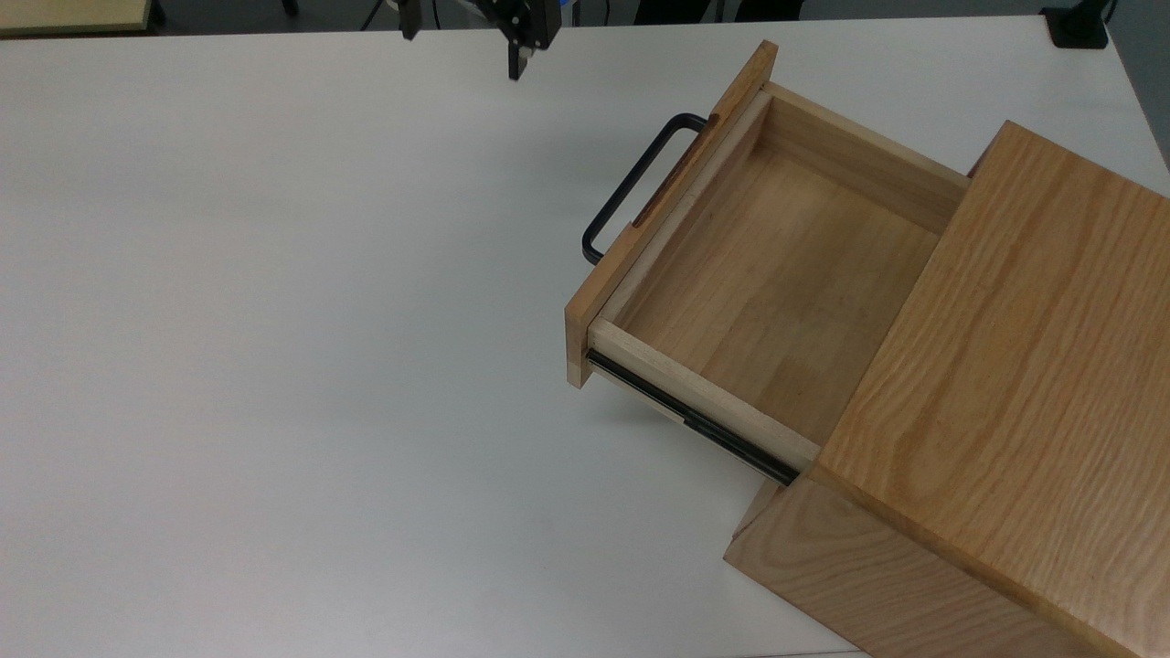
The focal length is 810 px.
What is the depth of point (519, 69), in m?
0.638
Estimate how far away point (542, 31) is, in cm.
58.7
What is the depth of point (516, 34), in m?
0.600
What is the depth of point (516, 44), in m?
0.608
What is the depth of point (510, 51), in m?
0.619
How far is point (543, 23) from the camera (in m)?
0.580
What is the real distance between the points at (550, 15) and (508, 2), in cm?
3.2
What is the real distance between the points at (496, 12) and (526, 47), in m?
0.039
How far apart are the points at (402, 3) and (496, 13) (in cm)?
9.0
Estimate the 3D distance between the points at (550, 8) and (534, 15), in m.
0.014
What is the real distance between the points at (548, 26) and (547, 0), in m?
0.025
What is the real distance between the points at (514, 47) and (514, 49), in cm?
0.2
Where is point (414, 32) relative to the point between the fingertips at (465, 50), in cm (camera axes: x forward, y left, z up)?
-0.1, 4.1, 1.4
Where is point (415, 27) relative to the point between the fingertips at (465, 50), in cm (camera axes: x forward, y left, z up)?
-0.1, 4.0, 1.8
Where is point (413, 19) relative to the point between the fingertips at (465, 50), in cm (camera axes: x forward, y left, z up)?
-0.9, 4.0, 2.1
